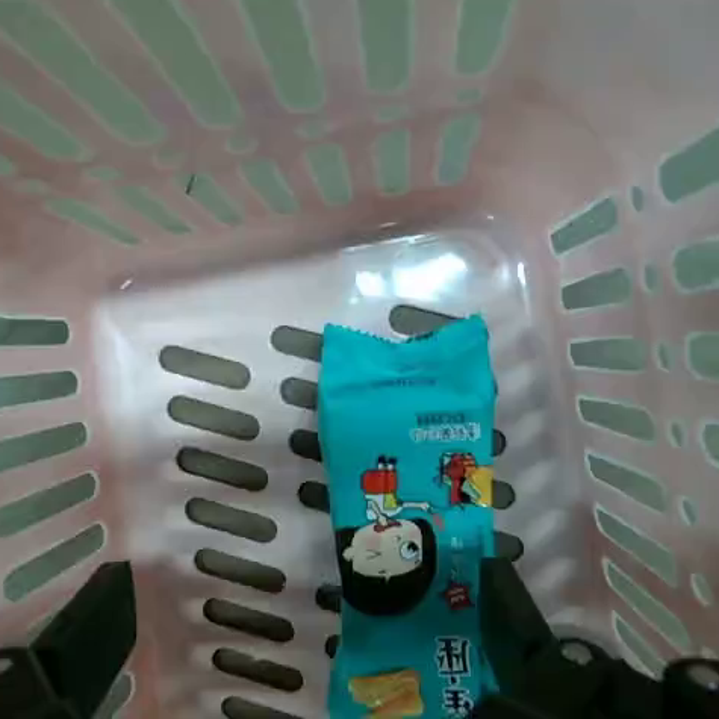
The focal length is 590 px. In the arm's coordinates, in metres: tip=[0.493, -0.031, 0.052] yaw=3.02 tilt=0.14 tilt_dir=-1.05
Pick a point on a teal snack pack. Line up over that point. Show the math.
Teal snack pack: pixel (409, 506)
Going straight down, the gripper lands at: (331, 515)
Error right in the picture ~ 0.026 m
Error up in the picture ~ 0.013 m
Picture right, in the arm's axes = (cos(yaw), sin(yaw)) = (cos(3.02), sin(3.02)) = (-0.993, 0.121)
Picture up, in the arm's axes = (-sin(yaw), cos(yaw)) = (-0.121, -0.993)
Move = error right * picture right + error up * picture up = 0.026 * (-0.993, 0.121) + 0.013 * (-0.121, -0.993) = (-0.027, -0.010) m
Goal = tip + move = (0.493, -0.031) + (-0.027, -0.010) = (0.466, -0.041) m
Distance to move = sqrt((-0.027)**2 + (-0.010)**2) = 0.029 m
Lined up before moving (within 0.02 m)? 0.029 >= 0.02, so no
